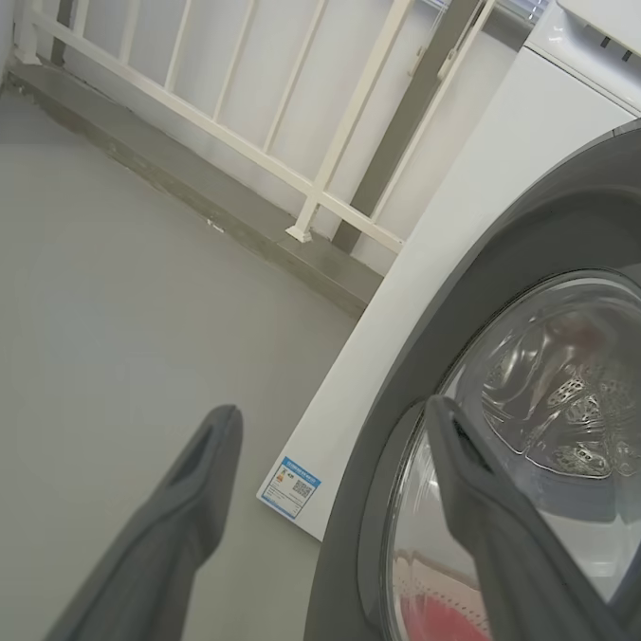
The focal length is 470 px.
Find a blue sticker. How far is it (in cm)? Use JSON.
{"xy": [292, 486], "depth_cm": 66.8}
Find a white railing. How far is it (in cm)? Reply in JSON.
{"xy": [336, 150], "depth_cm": 112.9}
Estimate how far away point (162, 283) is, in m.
0.982
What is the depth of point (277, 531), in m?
0.678
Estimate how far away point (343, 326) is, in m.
1.187
